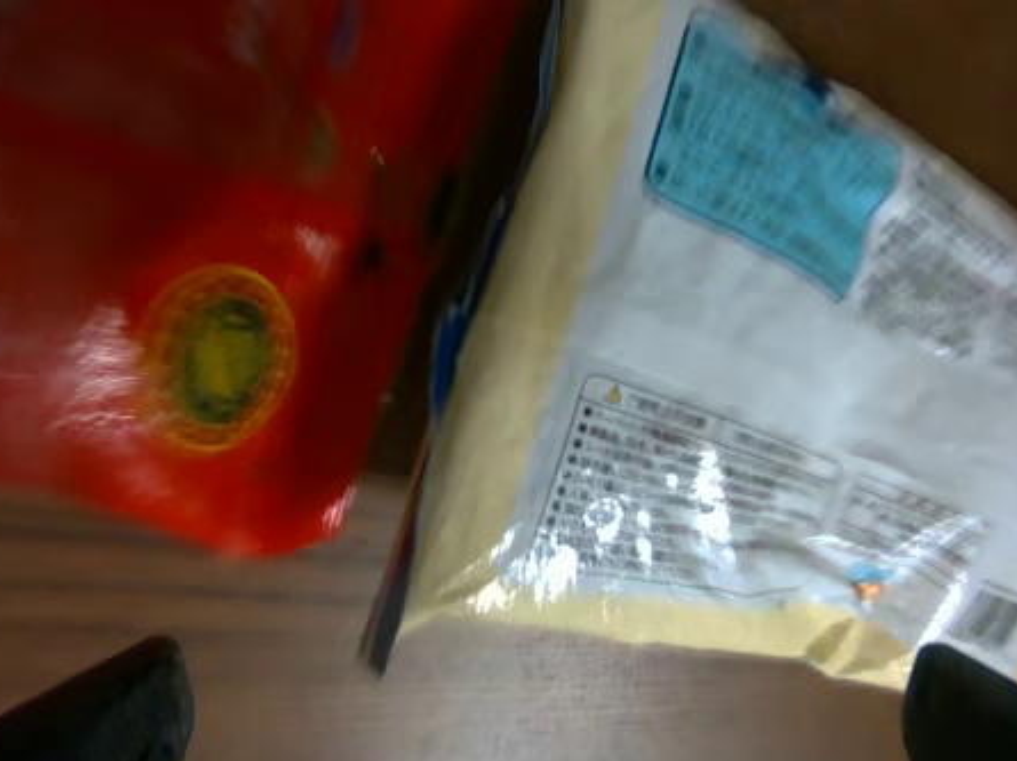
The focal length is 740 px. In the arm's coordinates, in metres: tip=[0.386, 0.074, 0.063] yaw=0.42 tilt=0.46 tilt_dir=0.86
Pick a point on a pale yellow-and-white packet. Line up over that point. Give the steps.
Pale yellow-and-white packet: pixel (803, 385)
Going straight down, the gripper lands at: (461, 570)
Error right in the picture ≈ 0.075 m
Error up in the picture ≈ 0.026 m
Picture right, in the arm's axes = (cos(yaw), sin(yaw)) = (cos(0.42), sin(0.42)) = (0.913, 0.408)
Picture up, in the arm's axes = (-sin(yaw), cos(yaw)) = (-0.408, 0.913)
Move = error right × picture right + error up × picture up = 0.075 × (0.913, 0.408) + 0.026 × (-0.408, 0.913) = (0.058, 0.054) m
Target = tip + move = (0.386, 0.074) + (0.058, 0.054) = (0.444, 0.128) m
Length of the move = √(0.058² + 0.054²) = 0.079 m
Lined up before moving (within 0.02 m)? 0.079 ≥ 0.02, so no
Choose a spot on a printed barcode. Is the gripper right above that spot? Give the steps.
Printed barcode: pixel (986, 627)
Going straight down, the gripper lands at: (461, 570)
Error right in the picture ≈ 0.149 m
Error up in the picture ≈ -0.048 m
Picture right, in the arm's axes = (cos(yaw), sin(yaw)) = (cos(0.42), sin(0.42)) = (0.913, 0.408)
Picture up, in the arm's axes = (-sin(yaw), cos(yaw)) = (-0.408, 0.913)
Move = error right × picture right + error up × picture up = 0.149 × (0.913, 0.408) + (-0.048) × (-0.408, 0.913) = (0.156, 0.017) m
Target = tip + move = (0.386, 0.074) + (0.156, 0.017) = (0.542, 0.091) m
Length of the move = √(0.156² + 0.017²) = 0.157 m
Lined up (within 0.02 m)? 0.157 ≥ 0.02, so no
